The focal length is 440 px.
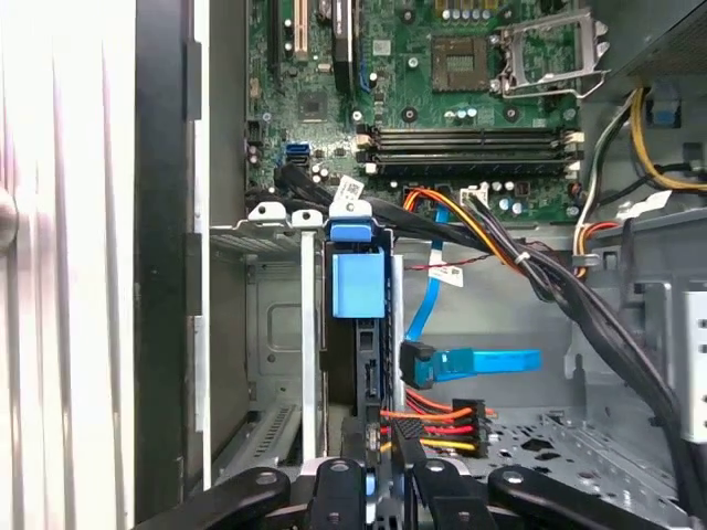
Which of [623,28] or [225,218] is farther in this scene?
[623,28]

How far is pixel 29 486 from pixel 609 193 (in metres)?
0.500

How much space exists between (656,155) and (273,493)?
1.210 ft

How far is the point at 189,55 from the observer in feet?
0.556

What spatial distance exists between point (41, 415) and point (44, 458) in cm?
3.3

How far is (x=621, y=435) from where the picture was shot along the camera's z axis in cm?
28.3

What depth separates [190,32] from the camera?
170 mm

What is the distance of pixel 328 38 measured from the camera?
324 mm

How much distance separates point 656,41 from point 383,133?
170 millimetres

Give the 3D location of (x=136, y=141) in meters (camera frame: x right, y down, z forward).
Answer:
(-0.081, -0.048, 0.164)

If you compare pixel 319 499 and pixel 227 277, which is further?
pixel 227 277

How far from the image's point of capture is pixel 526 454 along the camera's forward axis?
27.3cm

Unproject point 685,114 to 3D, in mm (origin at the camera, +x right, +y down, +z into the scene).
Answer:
(255, -119, 331)

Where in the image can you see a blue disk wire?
(475, 361)

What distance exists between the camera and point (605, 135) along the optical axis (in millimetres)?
315

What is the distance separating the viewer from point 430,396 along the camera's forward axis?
0.333 meters

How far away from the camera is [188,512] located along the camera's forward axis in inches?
3.60

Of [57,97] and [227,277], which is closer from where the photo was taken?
[227,277]
